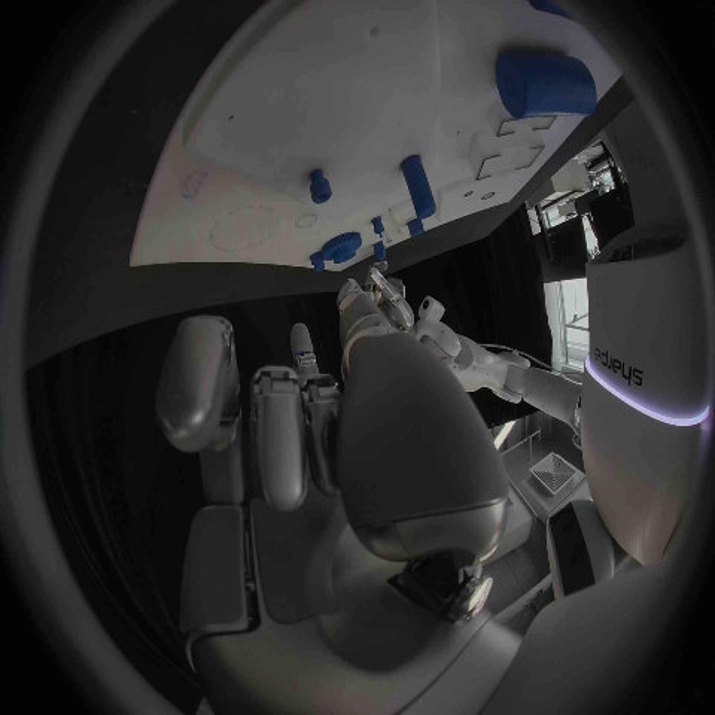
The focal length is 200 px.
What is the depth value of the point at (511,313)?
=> That's 1165 mm.
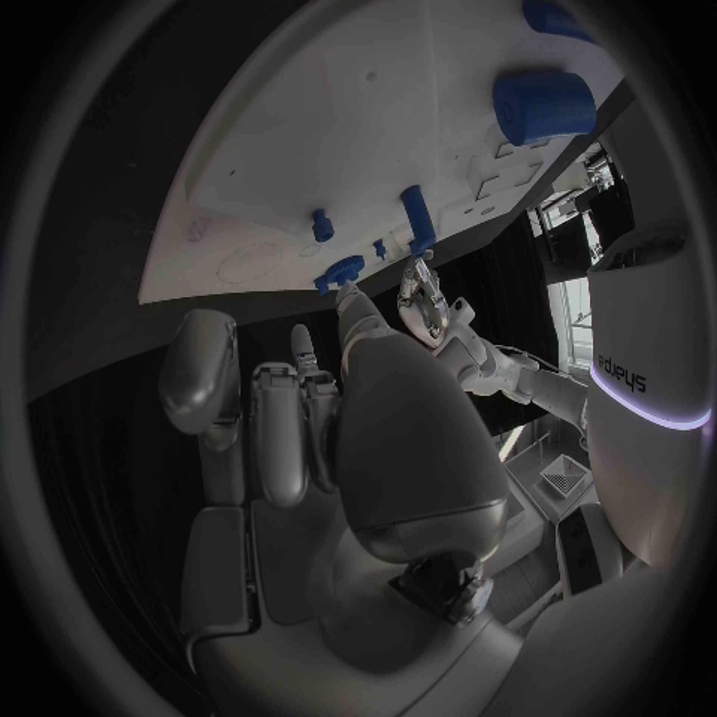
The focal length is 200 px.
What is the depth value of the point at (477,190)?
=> That's 139 mm.
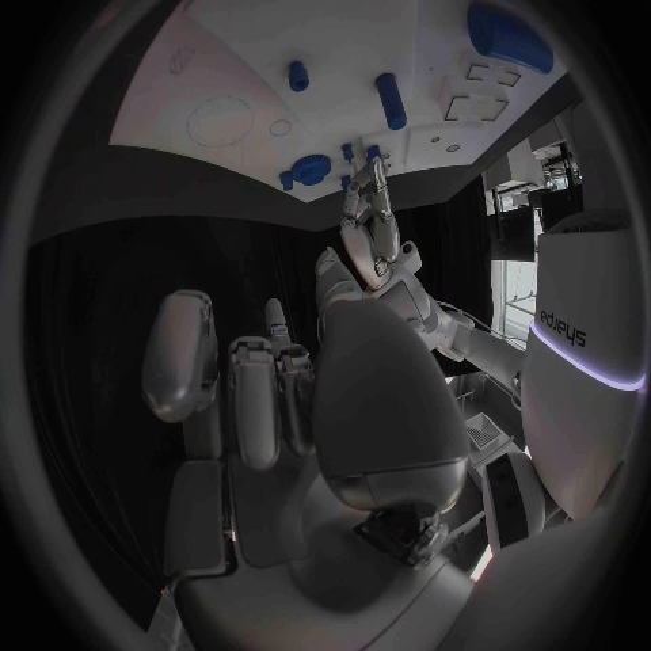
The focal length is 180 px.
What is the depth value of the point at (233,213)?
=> That's 336 mm.
